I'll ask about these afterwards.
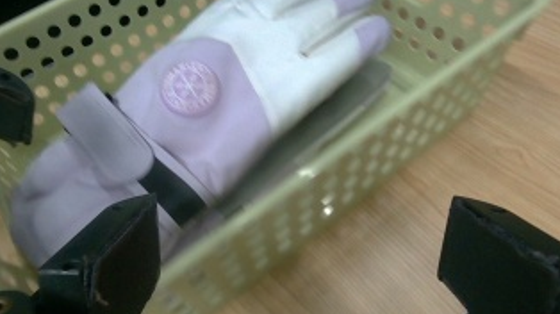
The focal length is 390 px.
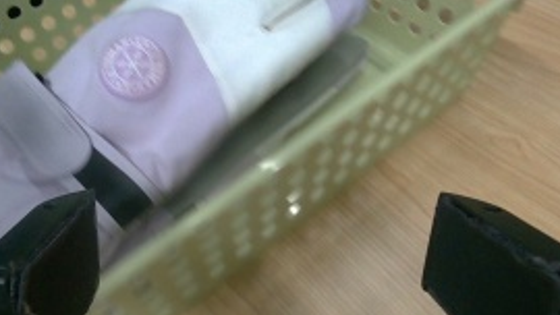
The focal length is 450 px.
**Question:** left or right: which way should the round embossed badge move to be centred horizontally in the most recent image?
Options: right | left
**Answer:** right

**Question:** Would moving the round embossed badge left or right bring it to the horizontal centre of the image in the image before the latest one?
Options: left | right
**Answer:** right

